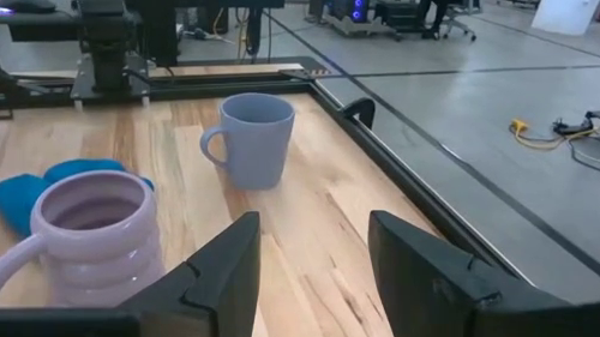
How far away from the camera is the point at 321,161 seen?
564 millimetres

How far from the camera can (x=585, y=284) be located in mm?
1682

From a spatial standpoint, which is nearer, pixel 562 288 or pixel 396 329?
pixel 396 329

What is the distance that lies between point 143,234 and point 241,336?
226mm

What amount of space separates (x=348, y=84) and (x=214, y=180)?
9.852 feet

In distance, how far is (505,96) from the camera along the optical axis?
3477mm

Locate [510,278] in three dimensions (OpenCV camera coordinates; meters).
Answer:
(0.036, 0.019, 0.069)

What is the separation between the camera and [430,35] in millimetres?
4925

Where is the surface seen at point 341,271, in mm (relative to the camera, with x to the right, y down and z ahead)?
(40, 102, 391)

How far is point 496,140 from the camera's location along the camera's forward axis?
108.12 inches

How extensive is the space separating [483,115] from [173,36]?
8.887 feet

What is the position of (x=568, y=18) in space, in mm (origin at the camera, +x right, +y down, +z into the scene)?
(3492, -1960, 5186)

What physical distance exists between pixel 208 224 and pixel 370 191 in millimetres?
213

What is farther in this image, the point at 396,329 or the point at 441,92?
the point at 441,92

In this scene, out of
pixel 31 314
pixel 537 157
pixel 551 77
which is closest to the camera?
pixel 31 314

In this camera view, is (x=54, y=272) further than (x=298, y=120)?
No

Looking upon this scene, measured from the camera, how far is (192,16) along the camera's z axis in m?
3.666

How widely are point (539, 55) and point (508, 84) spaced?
1.371m

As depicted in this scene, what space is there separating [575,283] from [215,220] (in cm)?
179.7

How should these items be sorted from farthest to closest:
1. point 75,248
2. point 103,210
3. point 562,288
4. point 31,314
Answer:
1. point 562,288
2. point 103,210
3. point 75,248
4. point 31,314

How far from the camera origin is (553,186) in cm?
231.8

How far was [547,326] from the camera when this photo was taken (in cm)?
4.7

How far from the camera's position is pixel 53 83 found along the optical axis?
66.0 cm
